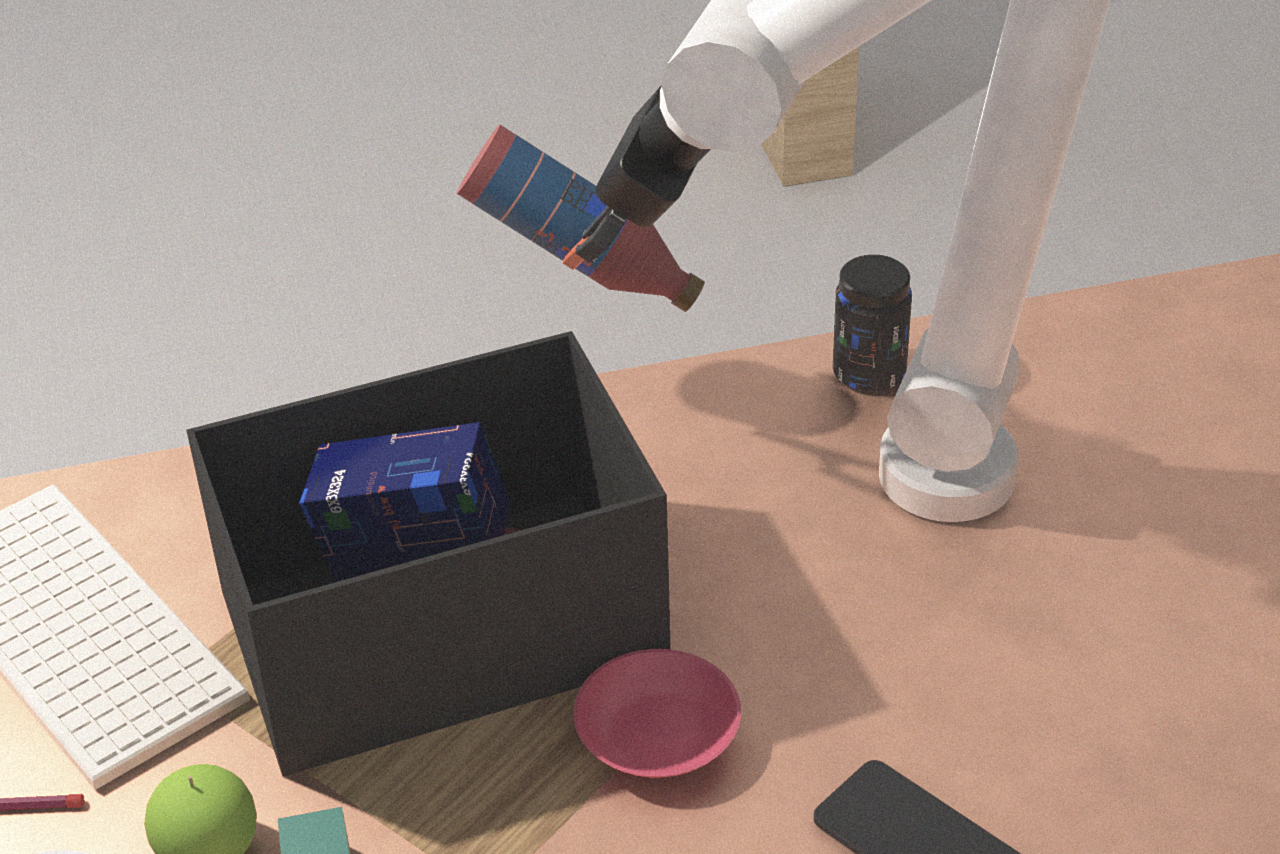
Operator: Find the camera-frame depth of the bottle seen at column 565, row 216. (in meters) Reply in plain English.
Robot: Looks like 1.69 metres.
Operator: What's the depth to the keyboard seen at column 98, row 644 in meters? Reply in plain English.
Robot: I'd estimate 1.61 metres.
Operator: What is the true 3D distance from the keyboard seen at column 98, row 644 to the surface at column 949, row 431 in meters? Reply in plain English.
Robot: Roughly 0.67 metres.
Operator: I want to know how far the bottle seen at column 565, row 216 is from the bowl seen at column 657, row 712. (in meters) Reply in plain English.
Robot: Around 0.40 metres.
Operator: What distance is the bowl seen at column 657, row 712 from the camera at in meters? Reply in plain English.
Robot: Approximately 1.56 metres.
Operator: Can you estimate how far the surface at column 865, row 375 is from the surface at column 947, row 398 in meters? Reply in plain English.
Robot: Roughly 0.19 metres in a straight line.
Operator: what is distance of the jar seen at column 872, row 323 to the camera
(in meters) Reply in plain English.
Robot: That's 1.78 metres.
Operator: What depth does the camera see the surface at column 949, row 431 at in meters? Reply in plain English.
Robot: Approximately 1.66 metres.
